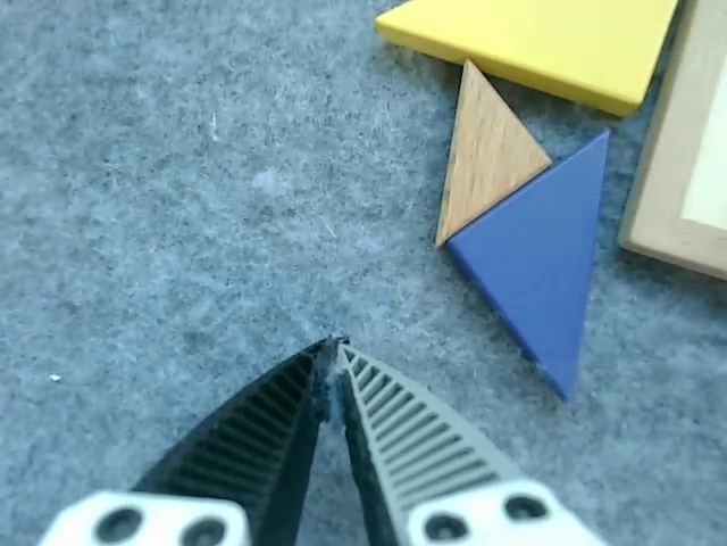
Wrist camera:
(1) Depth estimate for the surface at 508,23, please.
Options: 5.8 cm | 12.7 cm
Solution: 12.7 cm
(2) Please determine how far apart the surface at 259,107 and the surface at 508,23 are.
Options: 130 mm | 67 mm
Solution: 67 mm
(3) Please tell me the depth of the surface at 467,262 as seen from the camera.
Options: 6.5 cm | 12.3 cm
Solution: 12.3 cm
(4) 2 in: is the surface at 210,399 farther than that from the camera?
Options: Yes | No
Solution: Yes
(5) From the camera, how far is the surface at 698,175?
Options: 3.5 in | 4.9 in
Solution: 4.9 in
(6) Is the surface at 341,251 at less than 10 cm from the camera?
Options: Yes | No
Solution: No
